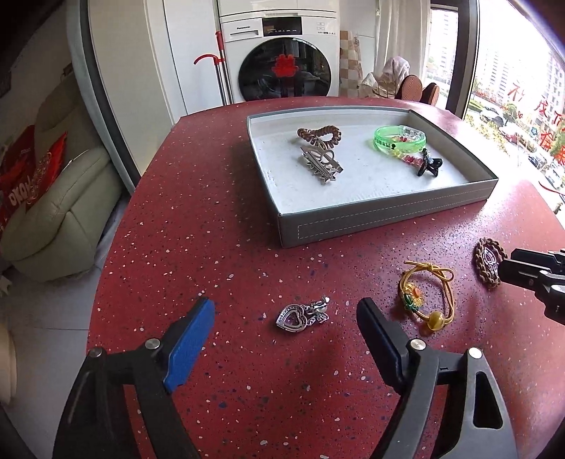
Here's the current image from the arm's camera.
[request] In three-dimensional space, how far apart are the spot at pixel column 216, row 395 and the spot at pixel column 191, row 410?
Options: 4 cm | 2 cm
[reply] 2 cm
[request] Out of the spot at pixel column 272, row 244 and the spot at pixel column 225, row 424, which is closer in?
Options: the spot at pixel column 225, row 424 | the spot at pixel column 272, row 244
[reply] the spot at pixel column 225, row 424
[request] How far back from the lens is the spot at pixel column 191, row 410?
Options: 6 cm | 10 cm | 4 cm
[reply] 10 cm
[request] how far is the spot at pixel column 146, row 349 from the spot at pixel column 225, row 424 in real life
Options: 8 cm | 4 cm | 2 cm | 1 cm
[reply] 8 cm
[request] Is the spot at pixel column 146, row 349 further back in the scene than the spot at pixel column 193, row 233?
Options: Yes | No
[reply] No
